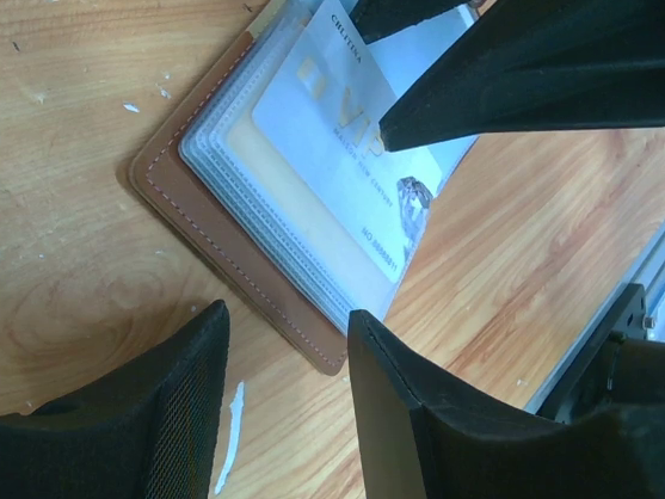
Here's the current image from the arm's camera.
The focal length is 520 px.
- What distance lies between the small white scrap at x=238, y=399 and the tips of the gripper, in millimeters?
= 31
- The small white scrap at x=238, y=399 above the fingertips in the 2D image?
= no
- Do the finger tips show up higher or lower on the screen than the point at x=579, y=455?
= higher
